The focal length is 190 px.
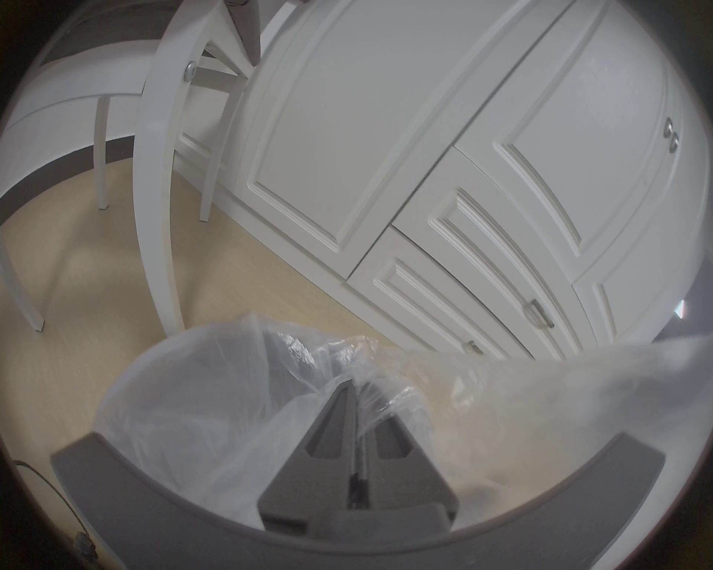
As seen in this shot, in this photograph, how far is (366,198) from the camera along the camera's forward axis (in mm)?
358

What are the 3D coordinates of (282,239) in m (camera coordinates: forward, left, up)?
(0.482, 0.196, 0.122)

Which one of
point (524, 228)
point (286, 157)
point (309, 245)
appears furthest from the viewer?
point (309, 245)

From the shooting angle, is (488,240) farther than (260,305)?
No

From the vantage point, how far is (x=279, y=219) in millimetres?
446

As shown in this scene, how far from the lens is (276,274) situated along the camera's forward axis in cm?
47.7

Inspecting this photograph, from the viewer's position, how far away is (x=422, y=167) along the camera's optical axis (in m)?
0.297

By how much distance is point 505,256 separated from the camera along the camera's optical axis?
12.45 inches

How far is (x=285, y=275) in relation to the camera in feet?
1.608

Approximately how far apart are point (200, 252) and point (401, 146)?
0.492 metres

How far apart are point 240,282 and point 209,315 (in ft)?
0.363

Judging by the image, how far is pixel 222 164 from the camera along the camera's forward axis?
0.407m

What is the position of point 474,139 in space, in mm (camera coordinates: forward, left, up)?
(242, -199, 248)

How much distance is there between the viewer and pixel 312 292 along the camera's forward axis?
0.506m

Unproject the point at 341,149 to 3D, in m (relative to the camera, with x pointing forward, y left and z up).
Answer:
(0.321, 0.029, 0.263)

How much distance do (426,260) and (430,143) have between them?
222 mm

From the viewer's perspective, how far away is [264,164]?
0.381 meters

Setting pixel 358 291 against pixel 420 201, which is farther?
pixel 358 291

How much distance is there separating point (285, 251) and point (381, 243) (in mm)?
267

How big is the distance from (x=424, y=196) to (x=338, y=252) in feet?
0.734

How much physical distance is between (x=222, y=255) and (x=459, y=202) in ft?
1.742

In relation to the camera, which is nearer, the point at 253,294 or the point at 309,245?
the point at 253,294

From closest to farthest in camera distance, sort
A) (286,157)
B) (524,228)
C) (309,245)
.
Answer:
1. (524,228)
2. (286,157)
3. (309,245)
